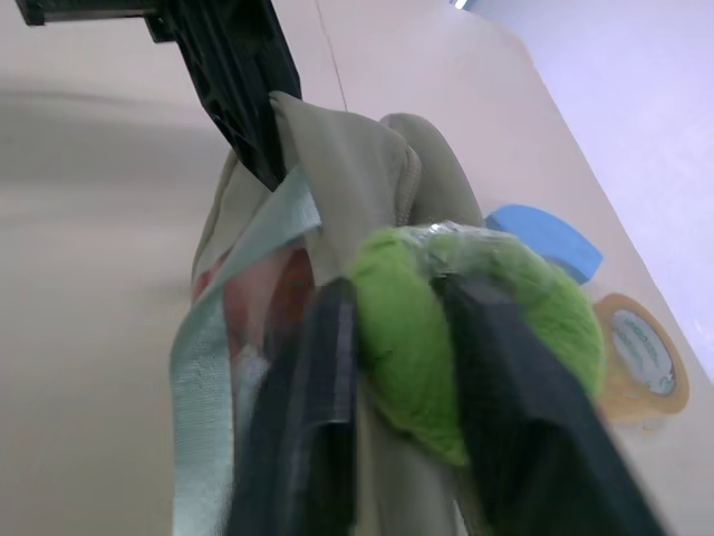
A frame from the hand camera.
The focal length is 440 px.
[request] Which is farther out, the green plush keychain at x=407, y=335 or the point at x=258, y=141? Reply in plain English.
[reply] Of the green plush keychain at x=407, y=335 and the point at x=258, y=141, the more distant from the viewpoint is the point at x=258, y=141.
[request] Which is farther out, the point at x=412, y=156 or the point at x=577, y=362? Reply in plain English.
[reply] Of the point at x=412, y=156 and the point at x=577, y=362, the more distant from the viewpoint is the point at x=412, y=156.
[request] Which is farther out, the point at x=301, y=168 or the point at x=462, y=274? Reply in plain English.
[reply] Of the point at x=301, y=168 and the point at x=462, y=274, the more distant from the viewpoint is the point at x=301, y=168.
